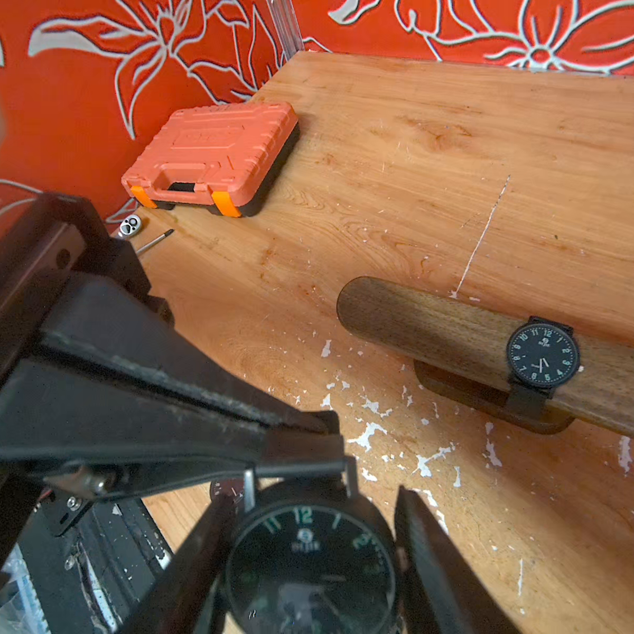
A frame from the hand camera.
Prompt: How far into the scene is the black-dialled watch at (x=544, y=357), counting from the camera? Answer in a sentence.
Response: The picture puts the black-dialled watch at (x=544, y=357) at a depth of 217 mm.

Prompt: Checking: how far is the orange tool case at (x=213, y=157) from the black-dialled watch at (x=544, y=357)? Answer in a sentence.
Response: The distance from the orange tool case at (x=213, y=157) to the black-dialled watch at (x=544, y=357) is 442 mm.

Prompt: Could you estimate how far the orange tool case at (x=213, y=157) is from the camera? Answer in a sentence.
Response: The camera sees the orange tool case at (x=213, y=157) at a depth of 480 mm.

